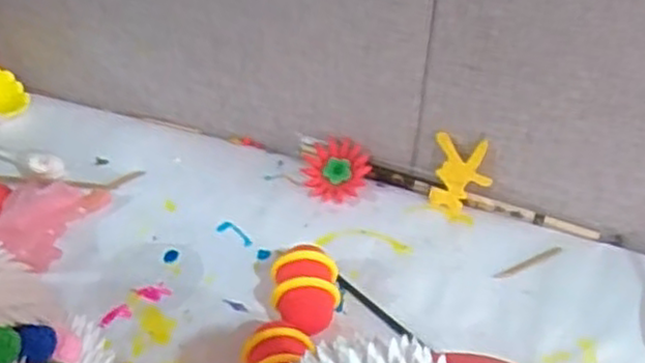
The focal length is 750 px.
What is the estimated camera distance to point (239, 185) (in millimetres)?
541

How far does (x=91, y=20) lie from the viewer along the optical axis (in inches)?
22.08

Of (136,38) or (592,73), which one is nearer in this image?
(592,73)

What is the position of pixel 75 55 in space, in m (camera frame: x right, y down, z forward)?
(-0.194, -0.099, 0.587)

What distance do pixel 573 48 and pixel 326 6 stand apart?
0.156 metres

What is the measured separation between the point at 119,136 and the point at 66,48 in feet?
0.266

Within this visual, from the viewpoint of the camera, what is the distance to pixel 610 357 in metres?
0.436

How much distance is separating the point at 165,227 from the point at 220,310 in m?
0.080

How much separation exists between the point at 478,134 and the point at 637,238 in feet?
0.420

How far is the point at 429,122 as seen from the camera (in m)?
0.508

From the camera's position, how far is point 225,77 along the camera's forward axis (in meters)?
0.547

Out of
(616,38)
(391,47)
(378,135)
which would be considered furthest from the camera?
(378,135)

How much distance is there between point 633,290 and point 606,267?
24mm

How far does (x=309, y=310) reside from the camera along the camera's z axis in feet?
1.416

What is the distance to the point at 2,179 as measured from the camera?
0.534 metres

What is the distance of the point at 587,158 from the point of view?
47.5cm

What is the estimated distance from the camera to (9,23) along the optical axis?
0.594m

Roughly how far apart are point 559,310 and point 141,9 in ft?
1.158

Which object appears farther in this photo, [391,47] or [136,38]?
[136,38]

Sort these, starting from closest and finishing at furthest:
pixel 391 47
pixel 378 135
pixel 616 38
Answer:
1. pixel 616 38
2. pixel 391 47
3. pixel 378 135

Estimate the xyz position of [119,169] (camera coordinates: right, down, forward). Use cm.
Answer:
(-15.0, -0.9, 55.3)

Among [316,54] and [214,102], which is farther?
[214,102]

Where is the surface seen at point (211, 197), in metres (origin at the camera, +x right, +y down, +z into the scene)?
(-0.079, 0.011, 0.533)
